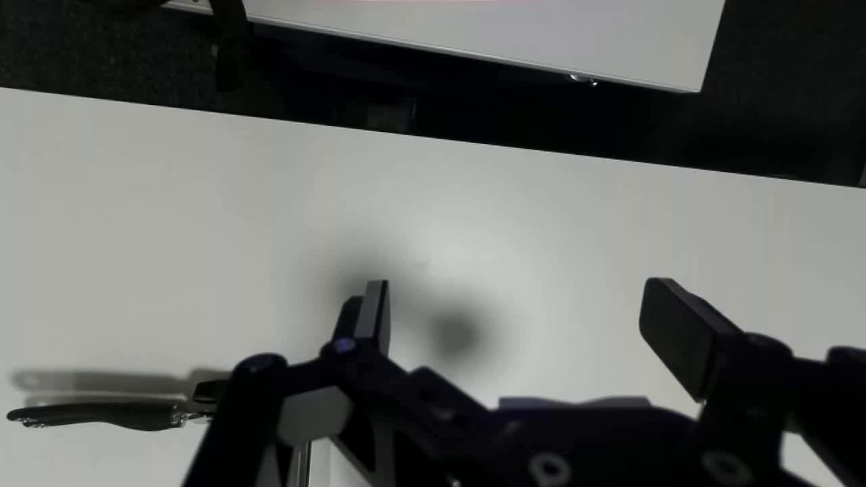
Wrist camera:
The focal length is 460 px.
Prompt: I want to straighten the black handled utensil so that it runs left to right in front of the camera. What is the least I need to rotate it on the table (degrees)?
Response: ~8°

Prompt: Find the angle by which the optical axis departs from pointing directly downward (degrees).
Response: ~19°

